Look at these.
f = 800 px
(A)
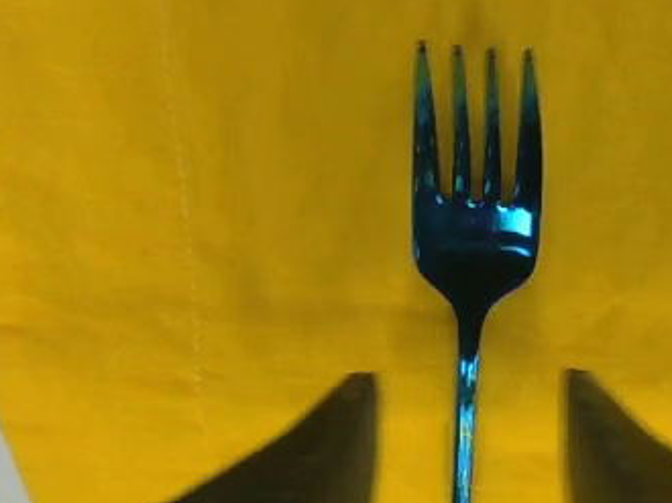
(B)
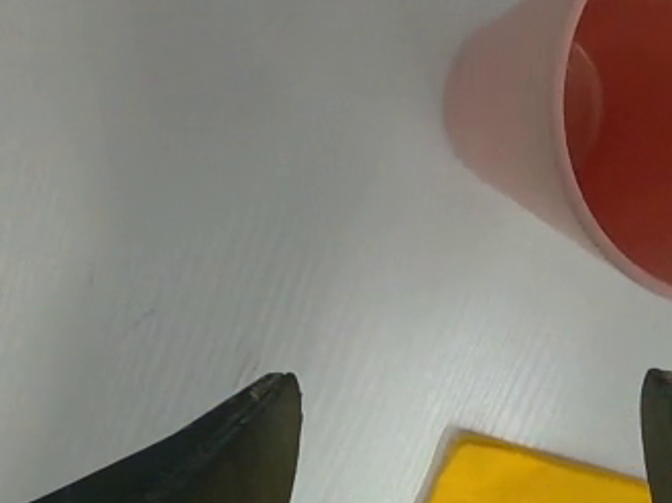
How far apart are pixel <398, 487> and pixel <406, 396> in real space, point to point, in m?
Close to 0.036 m.
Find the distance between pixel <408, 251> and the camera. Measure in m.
I'd say 0.280 m.
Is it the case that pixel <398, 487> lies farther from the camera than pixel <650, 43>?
yes
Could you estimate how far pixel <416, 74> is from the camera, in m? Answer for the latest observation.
It's roughly 0.271 m from the lens.
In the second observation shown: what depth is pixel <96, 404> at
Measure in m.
About 0.275 m from the camera.
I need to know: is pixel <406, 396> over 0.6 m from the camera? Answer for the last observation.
no
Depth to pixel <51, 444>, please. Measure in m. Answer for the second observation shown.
Pixel <51, 444> sits about 0.275 m away.
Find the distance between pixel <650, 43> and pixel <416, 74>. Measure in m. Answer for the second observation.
They're about 0.078 m apart.
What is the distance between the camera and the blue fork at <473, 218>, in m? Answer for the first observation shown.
Roughly 0.144 m.
